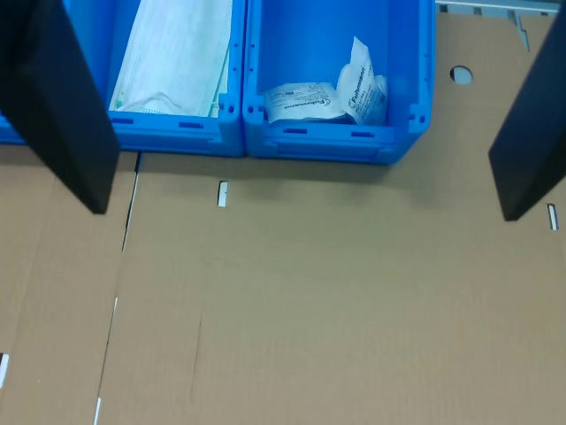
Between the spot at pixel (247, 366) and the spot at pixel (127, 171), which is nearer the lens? The spot at pixel (247, 366) is closer.
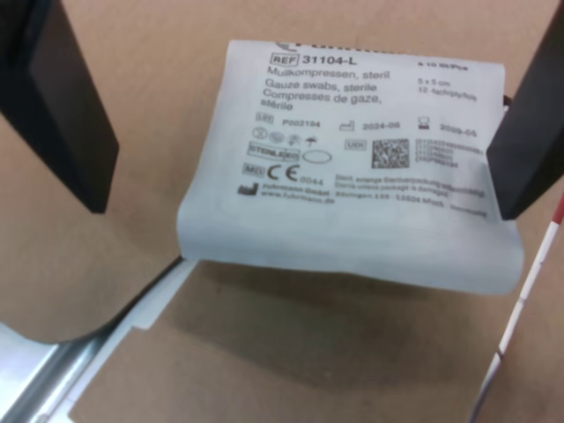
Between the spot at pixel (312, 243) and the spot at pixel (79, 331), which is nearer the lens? The spot at pixel (312, 243) is closer.
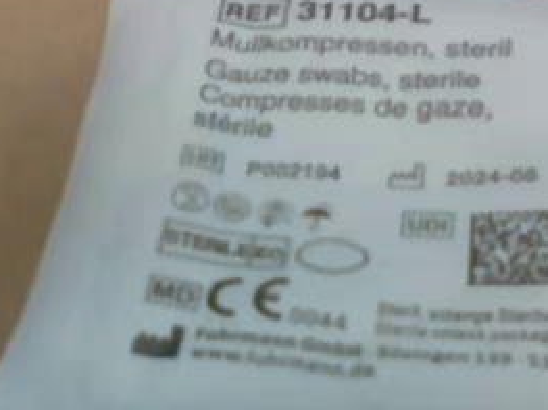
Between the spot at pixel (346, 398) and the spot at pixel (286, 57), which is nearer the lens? The spot at pixel (346, 398) is closer.
